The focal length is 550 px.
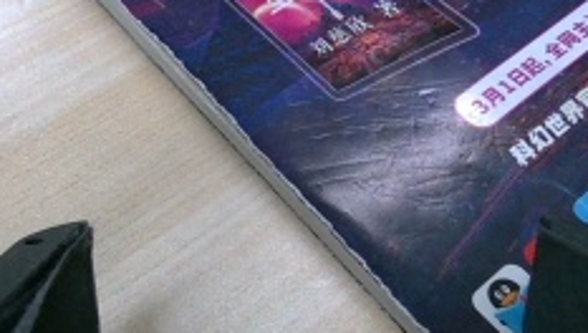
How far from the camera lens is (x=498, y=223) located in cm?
11.5

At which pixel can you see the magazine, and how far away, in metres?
[440, 69], 0.135 metres

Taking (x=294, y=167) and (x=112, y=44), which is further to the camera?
(x=112, y=44)

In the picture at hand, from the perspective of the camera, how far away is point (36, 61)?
14.5 centimetres

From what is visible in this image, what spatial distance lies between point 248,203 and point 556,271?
0.066m

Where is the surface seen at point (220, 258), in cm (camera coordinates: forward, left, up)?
(11.8, 1.6, -2.0)

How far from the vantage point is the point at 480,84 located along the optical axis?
5.23 inches

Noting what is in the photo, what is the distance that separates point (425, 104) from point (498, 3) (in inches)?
1.51

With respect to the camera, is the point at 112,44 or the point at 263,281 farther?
the point at 112,44

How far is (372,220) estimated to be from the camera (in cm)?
11.6

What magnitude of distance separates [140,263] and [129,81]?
0.051 metres

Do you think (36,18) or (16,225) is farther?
(36,18)

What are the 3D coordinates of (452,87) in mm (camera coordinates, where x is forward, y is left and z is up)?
(132, -37, 18)

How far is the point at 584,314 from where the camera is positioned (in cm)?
7.7

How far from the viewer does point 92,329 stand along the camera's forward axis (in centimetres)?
8.6

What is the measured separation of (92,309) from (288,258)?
0.148 ft

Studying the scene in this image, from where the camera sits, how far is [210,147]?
0.133 m

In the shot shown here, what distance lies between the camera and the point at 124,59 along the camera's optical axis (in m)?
0.146
